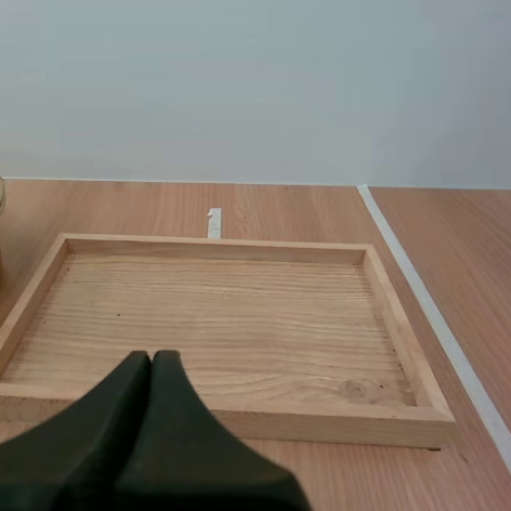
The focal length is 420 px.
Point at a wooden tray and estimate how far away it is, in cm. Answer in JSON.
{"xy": [292, 337], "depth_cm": 27.9}
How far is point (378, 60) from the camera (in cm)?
39.6
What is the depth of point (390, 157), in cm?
45.3
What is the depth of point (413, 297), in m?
0.32
